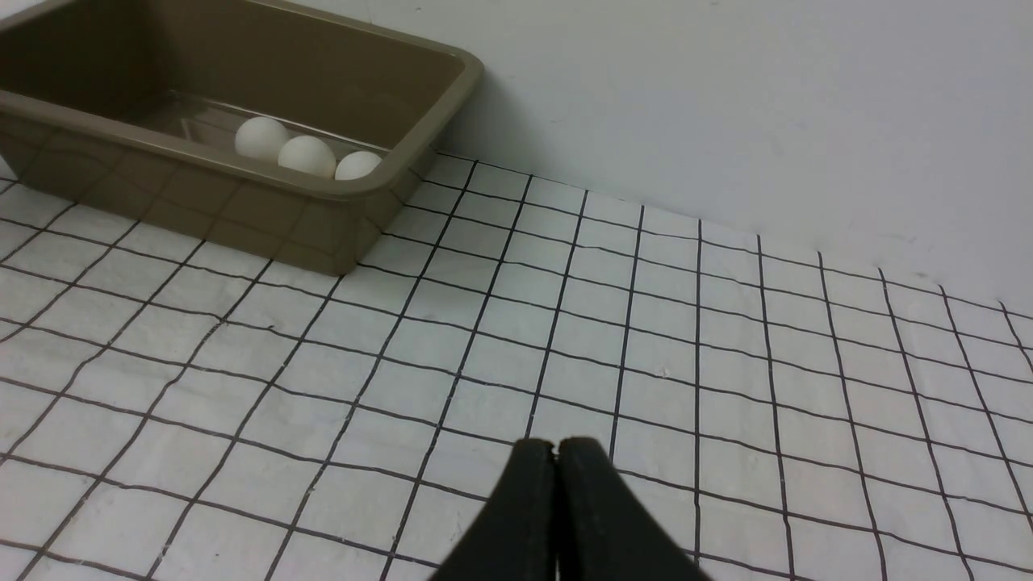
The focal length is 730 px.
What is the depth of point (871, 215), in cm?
56.2
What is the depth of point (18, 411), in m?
0.367
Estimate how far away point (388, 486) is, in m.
0.368
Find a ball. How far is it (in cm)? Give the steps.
Position in the image: (263, 135)
Endpoints: (236, 132), (284, 143)
Size in the image = √((284 - 236)² + (143 - 132)²) = 49 px
Actual size ≈ 3.5 cm
Depth = focal length · actual size / size in the image = 730 · 3.5 / 49 = 52.1 cm
